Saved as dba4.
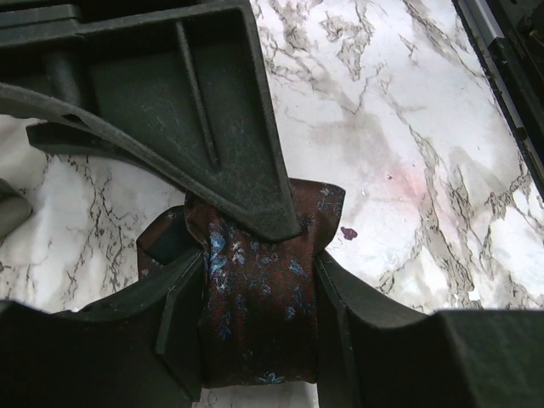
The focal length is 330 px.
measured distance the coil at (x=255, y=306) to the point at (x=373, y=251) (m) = 0.10
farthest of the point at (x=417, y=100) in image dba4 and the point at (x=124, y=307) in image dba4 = point at (x=417, y=100) in image dba4
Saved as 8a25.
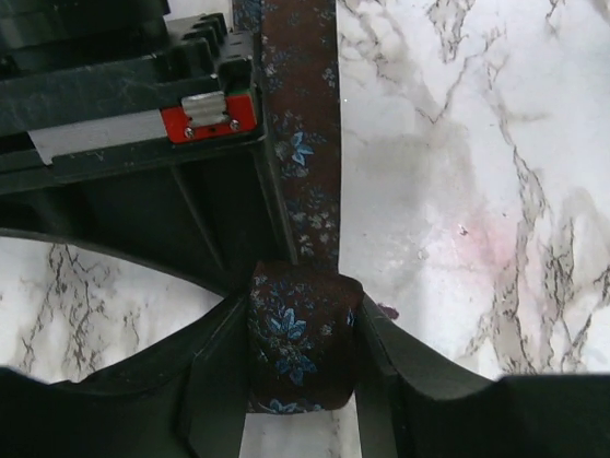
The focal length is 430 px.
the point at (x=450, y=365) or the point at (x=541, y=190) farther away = point at (x=541, y=190)
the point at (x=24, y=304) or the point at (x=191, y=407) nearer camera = point at (x=191, y=407)
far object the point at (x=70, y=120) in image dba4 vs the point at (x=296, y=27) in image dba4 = point at (x=296, y=27) in image dba4
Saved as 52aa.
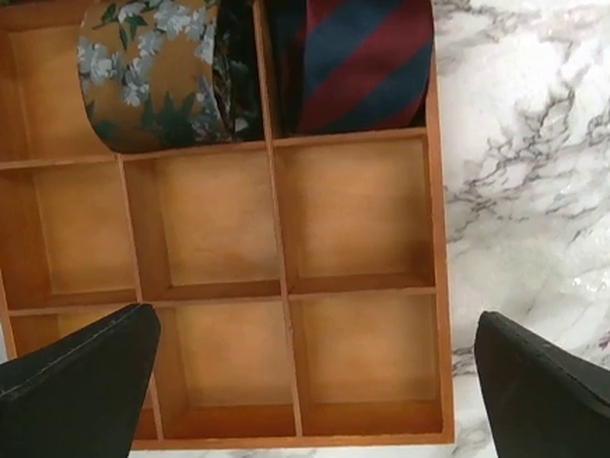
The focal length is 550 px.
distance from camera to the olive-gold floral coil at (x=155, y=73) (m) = 0.26
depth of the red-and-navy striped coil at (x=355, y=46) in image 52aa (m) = 0.25
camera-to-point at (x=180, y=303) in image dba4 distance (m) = 0.08
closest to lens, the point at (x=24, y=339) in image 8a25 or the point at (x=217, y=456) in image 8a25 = point at (x=217, y=456) in image 8a25
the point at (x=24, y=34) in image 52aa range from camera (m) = 0.35
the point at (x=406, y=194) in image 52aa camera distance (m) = 0.33
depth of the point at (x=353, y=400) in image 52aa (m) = 0.35
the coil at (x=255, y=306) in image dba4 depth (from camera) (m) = 0.11
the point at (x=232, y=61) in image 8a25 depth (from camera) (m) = 0.10
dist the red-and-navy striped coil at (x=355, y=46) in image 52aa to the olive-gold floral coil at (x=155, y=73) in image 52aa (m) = 0.09
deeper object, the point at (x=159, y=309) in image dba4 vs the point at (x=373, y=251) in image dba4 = point at (x=373, y=251) in image dba4
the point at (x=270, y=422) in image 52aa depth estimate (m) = 0.33
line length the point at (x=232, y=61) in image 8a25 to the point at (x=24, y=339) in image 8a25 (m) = 0.14
